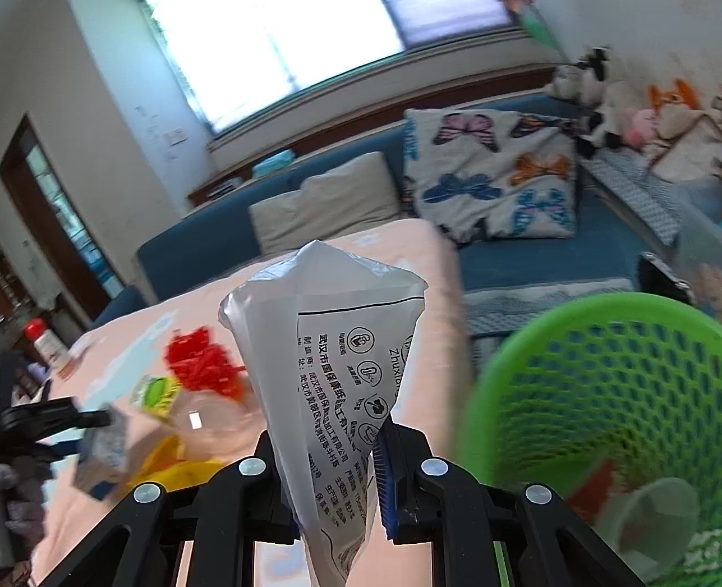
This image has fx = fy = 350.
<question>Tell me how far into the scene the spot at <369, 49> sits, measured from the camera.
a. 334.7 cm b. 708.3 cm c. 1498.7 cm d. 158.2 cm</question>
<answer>d</answer>
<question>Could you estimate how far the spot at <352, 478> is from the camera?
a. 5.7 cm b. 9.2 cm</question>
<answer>b</answer>
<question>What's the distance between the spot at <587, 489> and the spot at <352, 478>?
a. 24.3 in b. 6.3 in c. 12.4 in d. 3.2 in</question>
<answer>c</answer>
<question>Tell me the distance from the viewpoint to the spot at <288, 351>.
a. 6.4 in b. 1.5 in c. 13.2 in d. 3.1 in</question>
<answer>d</answer>
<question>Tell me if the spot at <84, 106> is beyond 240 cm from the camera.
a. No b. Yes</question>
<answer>a</answer>
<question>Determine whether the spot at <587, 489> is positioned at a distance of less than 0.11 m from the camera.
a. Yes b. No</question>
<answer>b</answer>
